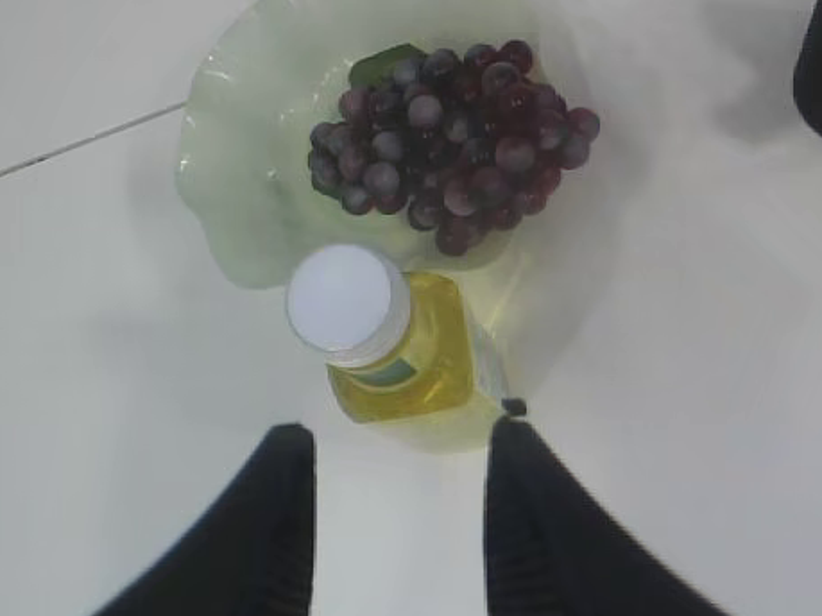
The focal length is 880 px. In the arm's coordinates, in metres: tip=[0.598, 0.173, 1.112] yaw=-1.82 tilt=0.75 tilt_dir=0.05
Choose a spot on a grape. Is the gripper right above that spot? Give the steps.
Grape: pixel (423, 111)
Going straight down, the gripper lands at: (574, 554)
Offset right in the image ≈ -0.057 m
Offset up in the image ≈ 0.212 m
Image right, in the arm's axes = (cos(yaw), sin(yaw)) = (cos(-1.82), sin(-1.82)) = (-0.247, -0.969)
Image up, in the arm's axes = (-sin(yaw), cos(yaw)) = (0.969, -0.247)
Move = offset right × image right + offset up × image up = -0.057 × (-0.247, -0.969) + 0.212 × (0.969, -0.247) = (0.220, 0.003) m
Target = tip + move = (0.598, 0.173) + (0.220, 0.003) = (0.818, 0.176) m
Distance to move = √(0.220² + 0.003²) = 0.220 m
Lined up (within 0.02 m)? 0.220 ≥ 0.02, so no
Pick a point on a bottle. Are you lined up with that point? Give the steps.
Bottle: pixel (411, 362)
Going straight down, the gripper lands at: (574, 554)
Offset right in the image ≈ -0.045 m
Offset up in the image ≈ 0.065 m
Image right, in the arm's axes = (cos(yaw), sin(yaw)) = (cos(-1.82), sin(-1.82)) = (-0.247, -0.969)
Image up, in the arm's axes = (-sin(yaw), cos(yaw)) = (0.969, -0.247)
Move = offset right × image right + offset up × image up = -0.045 × (-0.247, -0.969) + 0.065 × (0.969, -0.247) = (0.074, 0.028) m
Target = tip + move = (0.598, 0.173) + (0.074, 0.028) = (0.672, 0.201) m
Distance to move = √(0.074² + 0.028²) = 0.079 m
Lined up (within 0.02 m)? 0.079 ≥ 0.02, so no
